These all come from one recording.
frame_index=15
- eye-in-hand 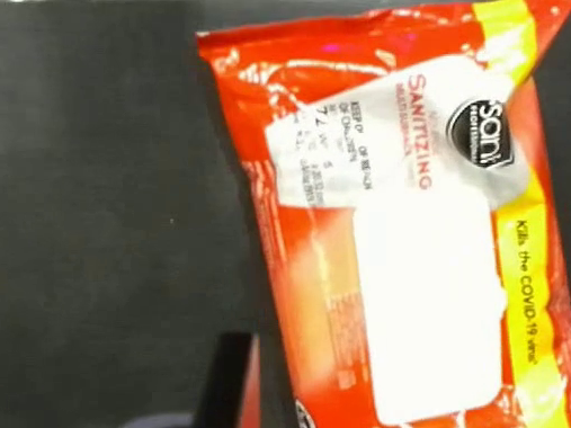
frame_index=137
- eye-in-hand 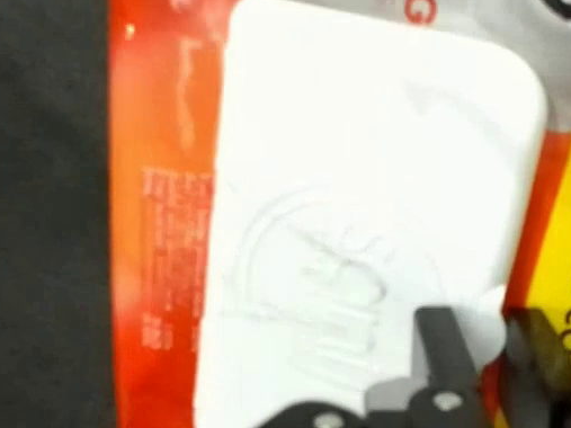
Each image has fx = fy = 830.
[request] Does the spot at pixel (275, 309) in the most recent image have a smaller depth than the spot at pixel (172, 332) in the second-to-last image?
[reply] Yes
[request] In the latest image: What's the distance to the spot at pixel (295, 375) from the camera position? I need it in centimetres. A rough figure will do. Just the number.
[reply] 18
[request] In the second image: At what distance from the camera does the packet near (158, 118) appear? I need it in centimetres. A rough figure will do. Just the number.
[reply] 18
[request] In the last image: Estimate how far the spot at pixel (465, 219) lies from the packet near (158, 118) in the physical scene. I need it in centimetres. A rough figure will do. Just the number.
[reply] 7
